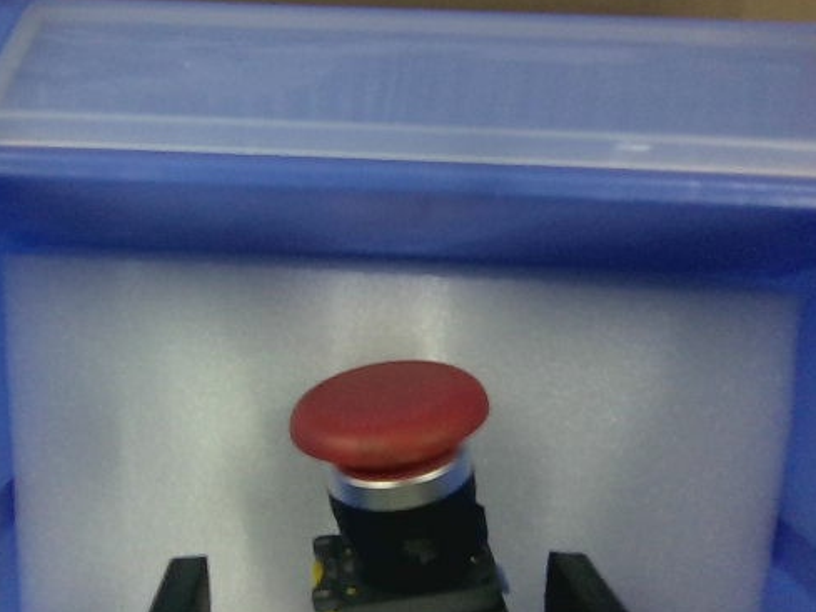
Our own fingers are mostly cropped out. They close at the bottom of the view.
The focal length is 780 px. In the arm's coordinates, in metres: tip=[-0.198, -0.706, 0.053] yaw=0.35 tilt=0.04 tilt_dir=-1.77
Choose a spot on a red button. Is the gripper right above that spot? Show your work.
Red button: at (387, 419)
Spot straight below the gripper: (375, 591)
Error right in the image ≈ 0.002 m
Error up in the image ≈ 0.040 m
Image right, in the arm's axes = (cos(yaw), sin(yaw)) = (cos(0.35), sin(0.35)) = (0.939, 0.343)
Image up, in the arm's axes = (-sin(yaw), cos(yaw)) = (-0.343, 0.939)
Move = error right × image right + error up × image up = 0.002 × (0.939, 0.343) + 0.040 × (-0.343, 0.939) = (-0.012, 0.038) m
Target = tip + move = (-0.198, -0.706) + (-0.012, 0.038) = (-0.210, -0.668) m
Distance to move = √((-0.012)² + 0.038²) = 0.040 m
Lined up (within 0.02 m)? 0.040 ≥ 0.02, so no
